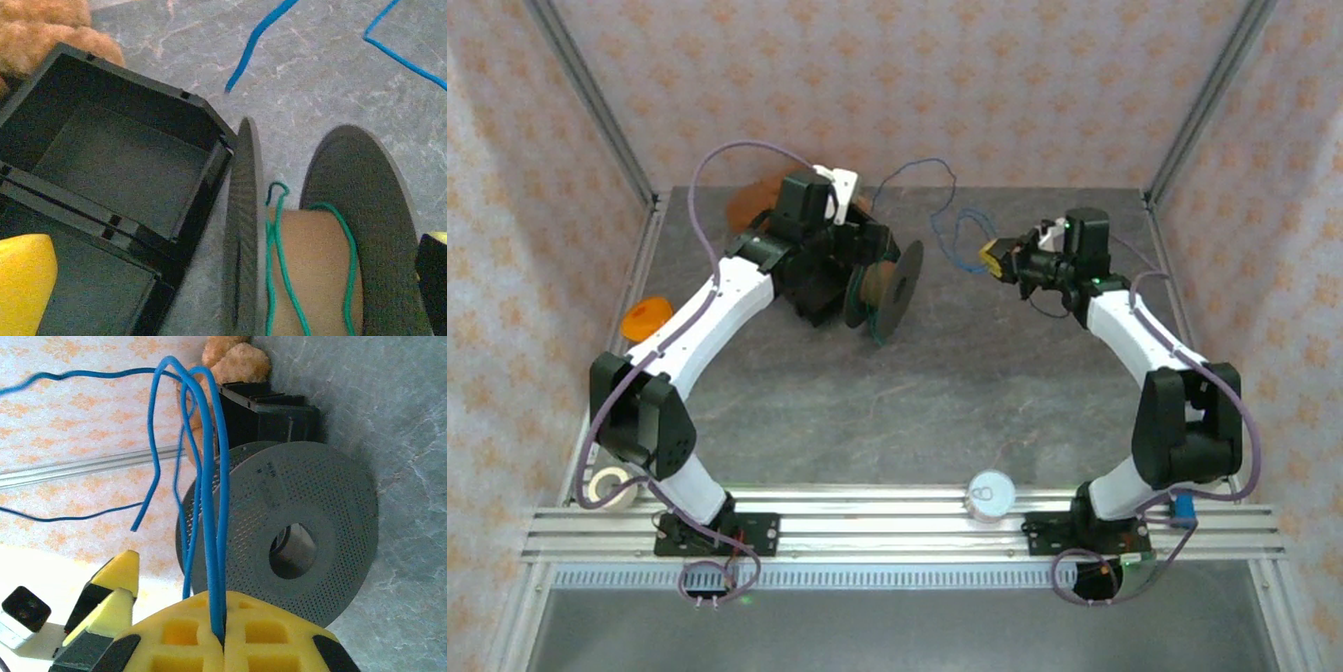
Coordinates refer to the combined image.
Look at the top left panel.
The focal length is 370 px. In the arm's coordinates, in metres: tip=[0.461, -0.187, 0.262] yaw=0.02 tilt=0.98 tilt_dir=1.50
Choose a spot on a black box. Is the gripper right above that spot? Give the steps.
Black box: pixel (118, 152)
Going straight down, the gripper lands at: (196, 306)
Gap right in the image: about -0.081 m
Gap up in the image: about 0.133 m
Image right, in the arm's axes = (cos(yaw), sin(yaw)) = (cos(0.02), sin(0.02)) = (1.000, 0.020)
Image up, in the arm's axes = (-sin(yaw), cos(yaw)) = (-0.020, 1.000)
Move = gap right * image right + gap up * image up = -0.081 * (1.000, 0.020) + 0.133 * (-0.020, 1.000) = (-0.084, 0.131) m
Target = tip + move = (0.461, -0.187) + (-0.084, 0.131) = (0.377, -0.056) m
Length of the move = sqrt((-0.084)^2 + 0.131^2) = 0.156 m
Lined up (within 0.02 m)? 0.156 >= 0.02, so no
